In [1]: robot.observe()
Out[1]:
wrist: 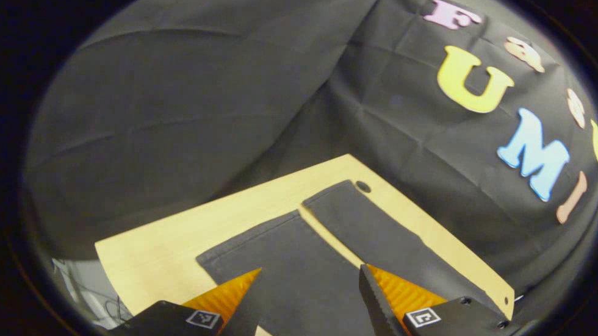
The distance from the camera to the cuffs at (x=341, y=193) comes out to 0.490 meters.
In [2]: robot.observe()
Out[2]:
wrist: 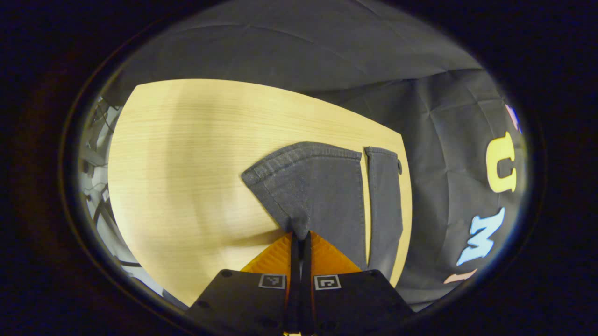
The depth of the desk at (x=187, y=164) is 0.112 meters.
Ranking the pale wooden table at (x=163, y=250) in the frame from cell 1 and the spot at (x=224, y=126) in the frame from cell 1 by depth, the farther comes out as the spot at (x=224, y=126) in the frame from cell 1.
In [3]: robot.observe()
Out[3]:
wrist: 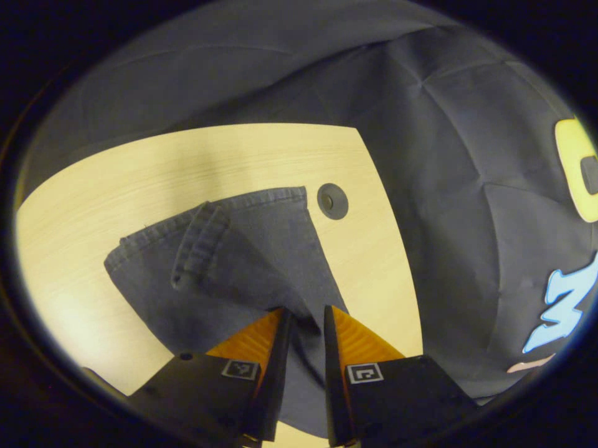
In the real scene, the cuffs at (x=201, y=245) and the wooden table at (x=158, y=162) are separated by 0.122 meters, point to point.
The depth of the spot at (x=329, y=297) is 0.238 meters.
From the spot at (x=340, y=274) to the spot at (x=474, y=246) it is 0.370 meters.
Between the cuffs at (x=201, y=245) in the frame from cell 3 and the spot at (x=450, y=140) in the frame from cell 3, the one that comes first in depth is the cuffs at (x=201, y=245) in the frame from cell 3.
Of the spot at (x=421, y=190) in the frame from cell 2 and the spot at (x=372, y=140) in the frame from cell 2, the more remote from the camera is the spot at (x=421, y=190) in the frame from cell 2.
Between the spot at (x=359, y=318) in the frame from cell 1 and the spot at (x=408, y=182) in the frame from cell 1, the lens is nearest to the spot at (x=359, y=318) in the frame from cell 1.
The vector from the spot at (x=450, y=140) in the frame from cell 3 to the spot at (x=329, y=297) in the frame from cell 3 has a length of 0.506 meters.
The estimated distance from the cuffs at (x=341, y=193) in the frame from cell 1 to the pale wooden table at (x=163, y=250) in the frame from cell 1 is 0.424 meters.
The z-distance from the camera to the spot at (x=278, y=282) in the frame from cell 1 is 0.236 meters.
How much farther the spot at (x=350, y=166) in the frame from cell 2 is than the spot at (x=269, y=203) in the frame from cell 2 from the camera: 0.090 meters.
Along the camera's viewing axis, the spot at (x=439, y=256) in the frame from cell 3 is 0.411 meters out.
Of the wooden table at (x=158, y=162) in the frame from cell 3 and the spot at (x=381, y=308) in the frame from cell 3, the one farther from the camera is the spot at (x=381, y=308) in the frame from cell 3.
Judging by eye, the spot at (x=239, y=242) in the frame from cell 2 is 0.127 meters from the camera.
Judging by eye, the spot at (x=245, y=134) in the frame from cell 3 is 0.237 meters from the camera.
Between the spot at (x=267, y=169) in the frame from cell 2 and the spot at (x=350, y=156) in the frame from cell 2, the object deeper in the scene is the spot at (x=350, y=156) in the frame from cell 2.
